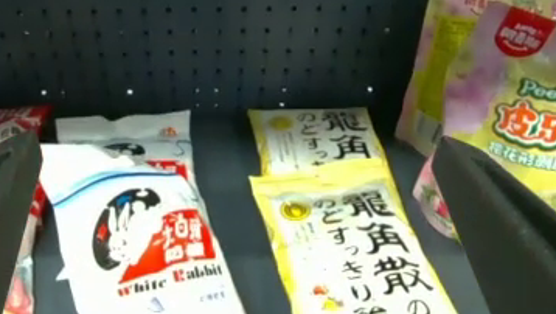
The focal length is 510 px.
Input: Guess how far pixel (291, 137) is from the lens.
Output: About 17.6 in.
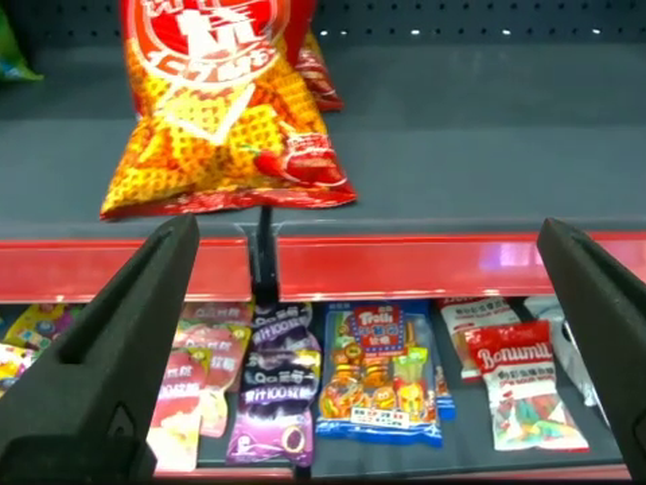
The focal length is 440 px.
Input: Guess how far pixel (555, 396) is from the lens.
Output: About 19.4 in.
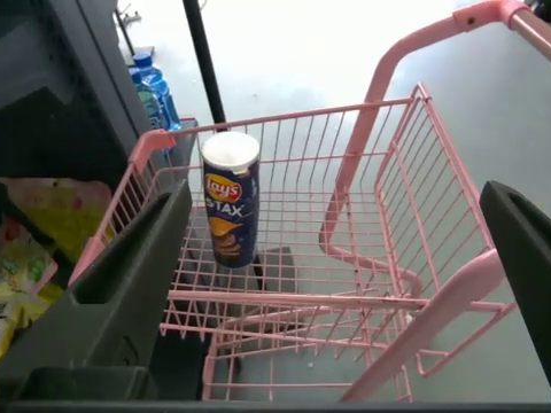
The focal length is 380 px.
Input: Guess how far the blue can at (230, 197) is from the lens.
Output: About 15.8 in.
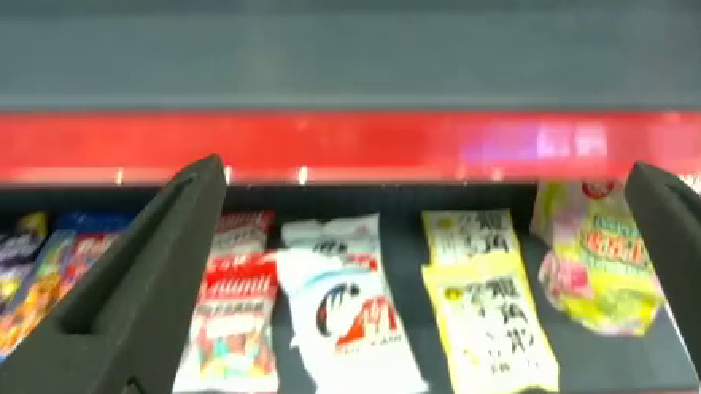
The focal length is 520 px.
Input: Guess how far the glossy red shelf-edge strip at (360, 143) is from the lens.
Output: About 10.2 in.
